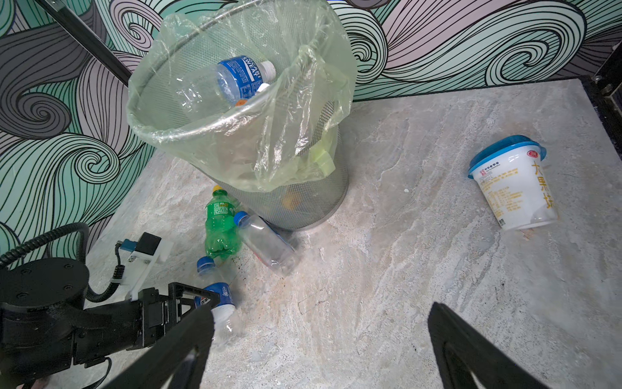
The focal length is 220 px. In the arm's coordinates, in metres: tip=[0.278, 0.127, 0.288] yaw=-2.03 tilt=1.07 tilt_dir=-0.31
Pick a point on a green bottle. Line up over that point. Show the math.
Green bottle: pixel (223, 243)
Going straight down, the gripper lands at: (368, 336)
Gap right in the image: about -0.252 m
Gap up in the image: about 0.143 m
Image right, in the arm's axes = (cos(yaw), sin(yaw)) = (cos(-2.03), sin(-2.03)) = (-0.443, -0.896)
Image up, in the arm's axes = (-sin(yaw), cos(yaw)) = (0.896, -0.443)
Move = gap right * image right + gap up * image up = -0.252 * (-0.443, -0.896) + 0.143 * (0.896, -0.443) = (0.240, 0.162) m
Target = tip + move = (0.278, 0.127) + (0.240, 0.162) = (0.518, 0.289) m
Distance to move = sqrt(0.240^2 + 0.162^2) = 0.290 m
Lined up to begin with (within 0.02 m)? 0.290 >= 0.02, so no
